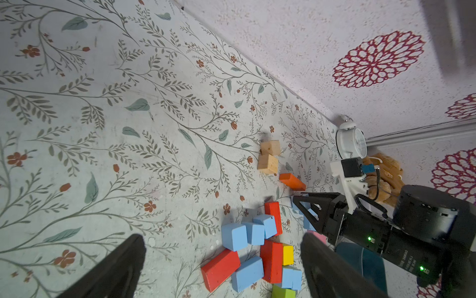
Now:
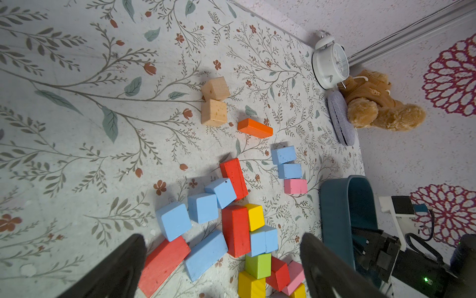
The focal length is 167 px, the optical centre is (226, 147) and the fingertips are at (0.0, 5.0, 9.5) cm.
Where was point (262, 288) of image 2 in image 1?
out of view
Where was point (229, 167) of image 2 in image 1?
[272, 207]
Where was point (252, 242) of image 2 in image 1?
[283, 275]
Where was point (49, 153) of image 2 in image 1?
[176, 168]
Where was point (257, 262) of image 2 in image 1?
[284, 294]
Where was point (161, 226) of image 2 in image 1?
[226, 238]
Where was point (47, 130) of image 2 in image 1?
[178, 153]
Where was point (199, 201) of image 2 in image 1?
[253, 227]
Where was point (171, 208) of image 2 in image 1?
[236, 226]
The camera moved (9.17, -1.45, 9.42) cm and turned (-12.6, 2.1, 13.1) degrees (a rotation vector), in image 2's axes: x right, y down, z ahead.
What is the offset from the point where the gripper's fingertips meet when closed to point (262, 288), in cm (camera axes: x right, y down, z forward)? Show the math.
Match in image 1: out of view, so can't triangulate
Estimated depth ~ 24.8 cm
Right of the camera ~ 5.4 cm
Down from the camera ~ 19.7 cm
From the fingertips = (right, down, depth) - fingertips = (5.4, 19.7, 24.8) - (0.0, 5.0, 9.5) = (5.4, 14.7, 15.3) cm
Between the fingers? no
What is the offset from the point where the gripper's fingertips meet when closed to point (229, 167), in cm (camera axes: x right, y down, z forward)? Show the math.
Match in image 1: (272, 207)
Lens distortion: small
With the camera's turn undone = (272, 207) rotated by (12.6, -2.1, -13.1) degrees = (271, 157)
Parallax in x = 271 - 229 = 42 px
Pixels from centre = 271 - 226 = 45 px
Depth = (focal length * move right - pixels from centre * move ahead) / parallax = (167 * 9.17 - 45 * 9.42) / 42 = (1531.39 - 423.9) / 42 = 1107.49 / 42 = 26.4 cm
Right of the camera ~ 0.5 cm
Down from the camera ~ 3.0 cm
From the fingertips = (right, down, depth) - fingertips = (0.5, 3.0, 26.4) - (0.0, 5.0, 9.5) = (0.5, -2.0, 16.9) cm
Between the fingers? no
